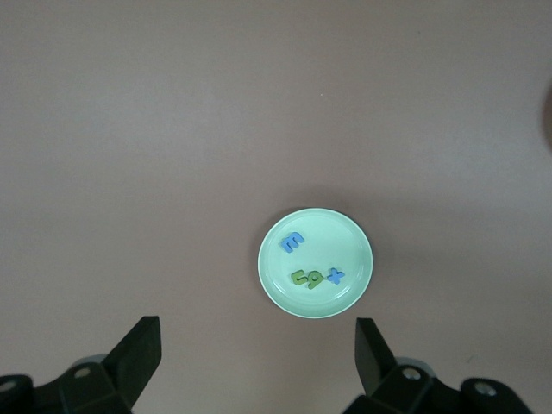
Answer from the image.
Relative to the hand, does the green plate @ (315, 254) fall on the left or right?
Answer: right
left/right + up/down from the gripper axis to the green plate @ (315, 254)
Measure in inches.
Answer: right 3.0; down 2.1
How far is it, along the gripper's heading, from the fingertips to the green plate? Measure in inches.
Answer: 17.1
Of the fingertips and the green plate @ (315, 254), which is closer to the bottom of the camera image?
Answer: the fingertips
